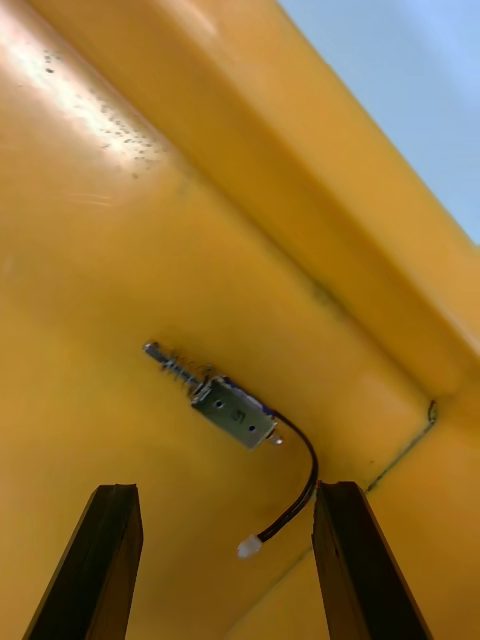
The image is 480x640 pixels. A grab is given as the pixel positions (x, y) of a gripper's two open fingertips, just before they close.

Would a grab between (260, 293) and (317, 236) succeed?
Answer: No

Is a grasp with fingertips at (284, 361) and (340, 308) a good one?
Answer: No

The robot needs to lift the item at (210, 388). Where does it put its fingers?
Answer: [[196, 435], [262, 361]]

